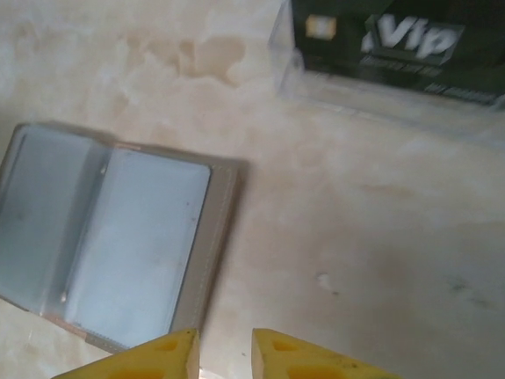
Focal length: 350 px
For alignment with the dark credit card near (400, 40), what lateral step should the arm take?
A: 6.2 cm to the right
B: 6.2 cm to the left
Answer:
A
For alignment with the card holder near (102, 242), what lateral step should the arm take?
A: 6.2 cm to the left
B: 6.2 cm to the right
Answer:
A
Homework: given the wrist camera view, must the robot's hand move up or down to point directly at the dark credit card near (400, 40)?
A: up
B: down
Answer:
A
